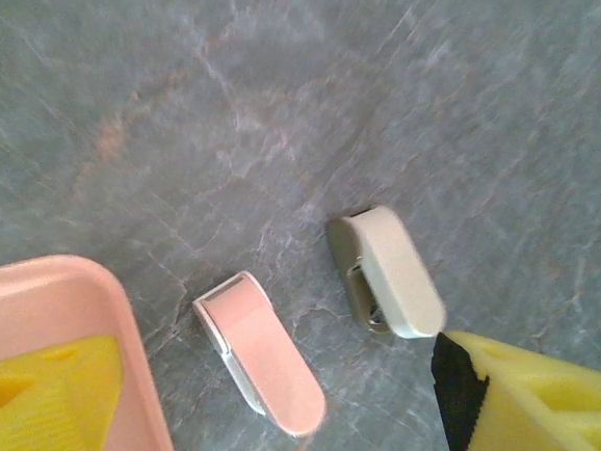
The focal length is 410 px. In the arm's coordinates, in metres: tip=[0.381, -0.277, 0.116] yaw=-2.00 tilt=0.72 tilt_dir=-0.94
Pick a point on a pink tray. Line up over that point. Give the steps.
Pink tray: at (20, 308)
Spot straight below the gripper: (201, 318)
Offset right in the picture ≈ -0.068 m
Offset up in the picture ≈ 0.005 m
Picture right, in the arm's axes = (cos(yaw), sin(yaw)) = (cos(-2.00), sin(-2.00)) = (-0.416, -0.909)
Picture up, in the arm's axes = (-sin(yaw), cos(yaw)) = (0.909, -0.416)
Move = offset right · picture right + offset up · picture up = -0.068 · (-0.416, -0.909) + 0.005 · (0.909, -0.416) = (0.033, 0.060) m
New position = tip + move = (0.381, -0.277) + (0.033, 0.060) = (0.414, -0.217) m
Distance to move = √(0.033² + 0.060²) = 0.068 m
Lined up already (within 0.02 m)? 0.068 ≥ 0.02, so no
